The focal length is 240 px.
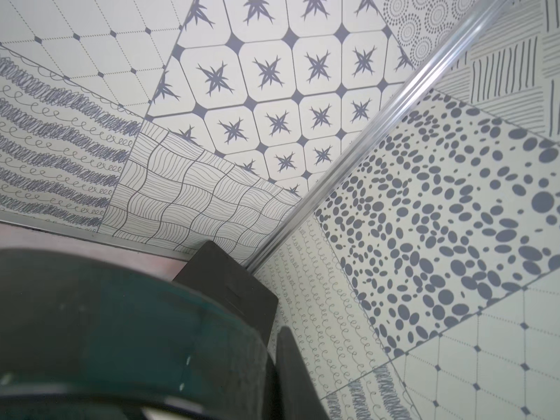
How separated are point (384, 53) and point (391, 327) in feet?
1.46

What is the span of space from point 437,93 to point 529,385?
1.402 feet

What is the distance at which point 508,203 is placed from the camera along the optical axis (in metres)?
0.34

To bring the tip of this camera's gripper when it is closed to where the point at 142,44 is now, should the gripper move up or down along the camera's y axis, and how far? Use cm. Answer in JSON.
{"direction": "up", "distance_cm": 26.4}

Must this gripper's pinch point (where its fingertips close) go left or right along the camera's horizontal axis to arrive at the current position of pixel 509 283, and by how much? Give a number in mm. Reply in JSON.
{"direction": "right", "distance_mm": 290}

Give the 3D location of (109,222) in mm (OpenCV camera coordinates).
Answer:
(-362, 25, 476)

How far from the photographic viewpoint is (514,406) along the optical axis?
28.3cm

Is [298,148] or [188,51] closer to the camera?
[188,51]

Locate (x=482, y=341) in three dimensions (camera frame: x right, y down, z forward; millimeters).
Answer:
(255, 155, 316)

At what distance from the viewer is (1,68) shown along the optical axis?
279 mm

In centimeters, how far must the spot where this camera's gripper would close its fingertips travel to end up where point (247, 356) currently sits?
3.3

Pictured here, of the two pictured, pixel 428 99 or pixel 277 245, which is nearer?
pixel 428 99

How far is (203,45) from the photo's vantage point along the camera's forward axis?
1.101 feet

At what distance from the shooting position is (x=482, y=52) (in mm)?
423

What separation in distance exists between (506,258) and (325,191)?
0.33 metres

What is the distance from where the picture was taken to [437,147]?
0.43 m

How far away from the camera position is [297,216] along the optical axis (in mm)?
615

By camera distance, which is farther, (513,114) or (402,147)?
(402,147)

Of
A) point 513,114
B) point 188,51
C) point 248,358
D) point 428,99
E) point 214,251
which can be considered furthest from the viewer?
point 214,251

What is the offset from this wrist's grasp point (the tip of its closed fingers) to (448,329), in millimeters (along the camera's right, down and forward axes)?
(238, 106, 249)

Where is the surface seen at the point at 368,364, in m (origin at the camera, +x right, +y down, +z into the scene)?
(0.146, 0.241, 0.409)

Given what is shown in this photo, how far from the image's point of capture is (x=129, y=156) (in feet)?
1.32

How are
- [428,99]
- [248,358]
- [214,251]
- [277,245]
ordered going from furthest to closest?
[277,245], [214,251], [428,99], [248,358]

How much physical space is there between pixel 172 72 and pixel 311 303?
1.605 feet

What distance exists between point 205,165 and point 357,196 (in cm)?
32.8

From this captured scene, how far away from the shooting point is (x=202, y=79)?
1.190 ft

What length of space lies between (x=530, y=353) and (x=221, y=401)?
39.0cm
